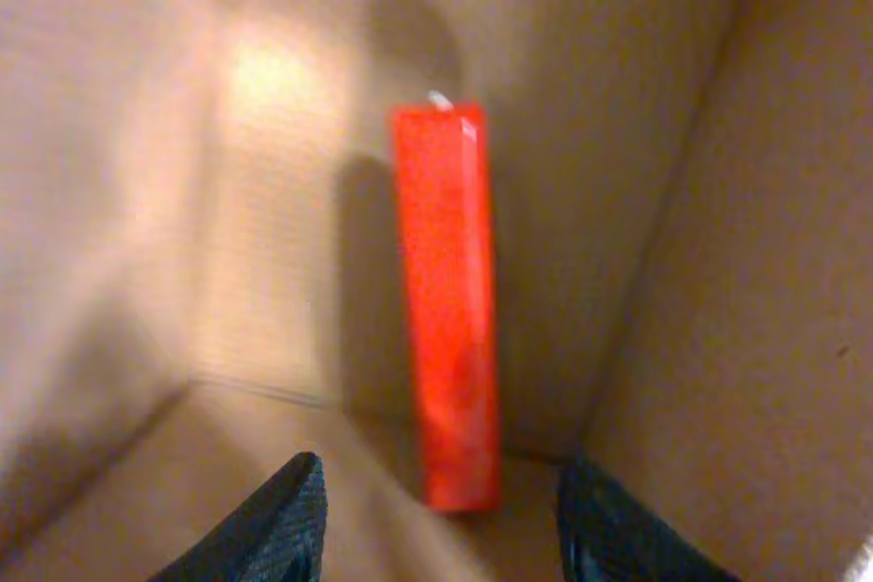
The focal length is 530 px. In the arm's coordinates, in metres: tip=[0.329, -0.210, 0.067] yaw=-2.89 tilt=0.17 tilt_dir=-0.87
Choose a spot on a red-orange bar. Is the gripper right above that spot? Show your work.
Red-orange bar: pixel (440, 134)
Where the gripper would land: (453, 384)
Gap right in the image ≈ -0.004 m
Gap up in the image ≈ 0.059 m
Image right, in the arm's axes = (cos(yaw), sin(yaw)) = (cos(-2.89), sin(-2.89)) = (-0.969, -0.249)
Image up, in the arm's axes = (-sin(yaw), cos(yaw)) = (0.249, -0.969)
Move = gap right × image right + gap up × image up = -0.004 × (-0.969, -0.249) + 0.059 × (0.249, -0.969) = (0.019, -0.056) m
Target = tip + move = (0.329, -0.210) + (0.019, -0.056) = (0.348, -0.266) m
Distance to move = √(0.019² + (-0.056)²) = 0.059 m
Lined up (within 0.02 m)? 0.059 ≥ 0.02, so no
